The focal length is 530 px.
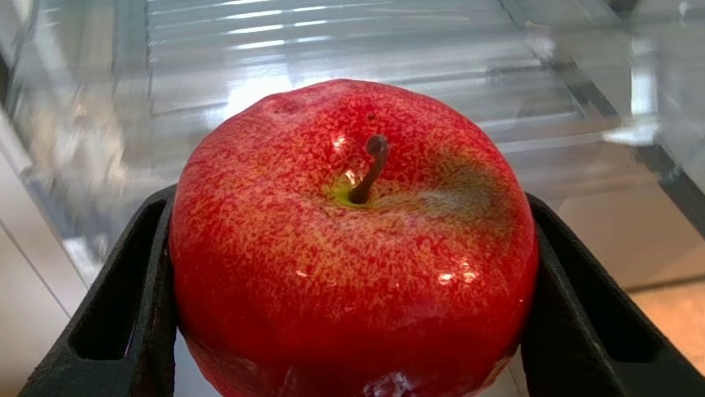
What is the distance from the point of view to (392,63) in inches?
19.68

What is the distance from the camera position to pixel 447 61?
0.505 meters

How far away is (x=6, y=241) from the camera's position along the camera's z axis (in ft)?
1.940

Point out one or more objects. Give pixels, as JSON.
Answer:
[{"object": "red apple", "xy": [352, 265]}]

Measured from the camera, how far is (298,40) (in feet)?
1.597

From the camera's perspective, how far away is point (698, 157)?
0.414 m

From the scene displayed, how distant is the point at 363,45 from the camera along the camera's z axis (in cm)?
49.7
